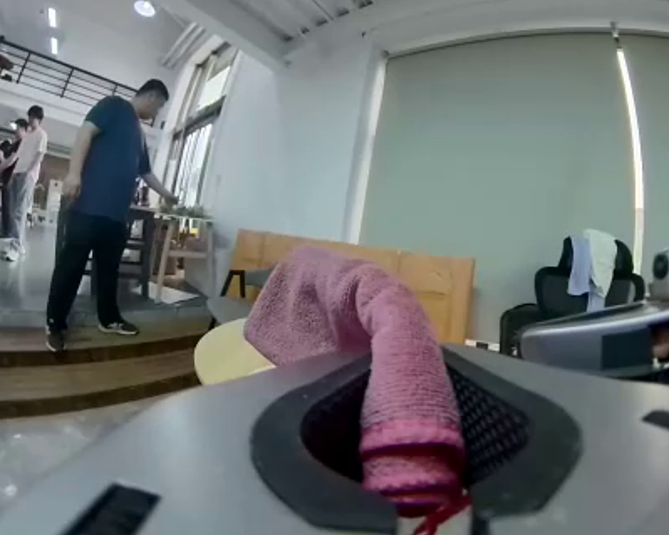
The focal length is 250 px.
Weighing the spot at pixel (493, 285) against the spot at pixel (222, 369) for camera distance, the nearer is the spot at pixel (222, 369).
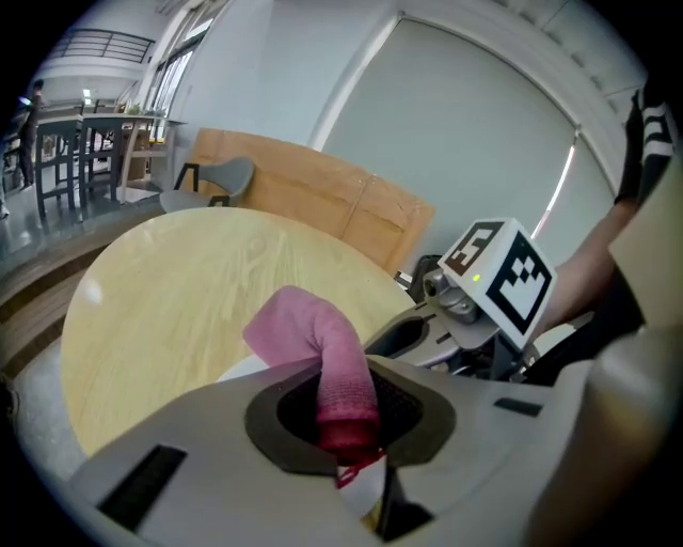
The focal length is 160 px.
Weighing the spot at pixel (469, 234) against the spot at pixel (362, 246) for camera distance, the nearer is the spot at pixel (469, 234).
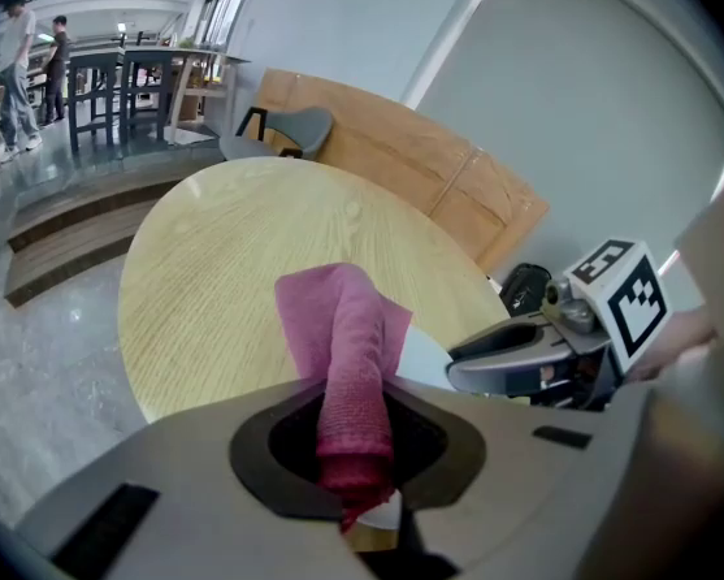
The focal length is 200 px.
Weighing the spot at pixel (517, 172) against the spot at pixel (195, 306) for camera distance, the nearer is the spot at pixel (195, 306).
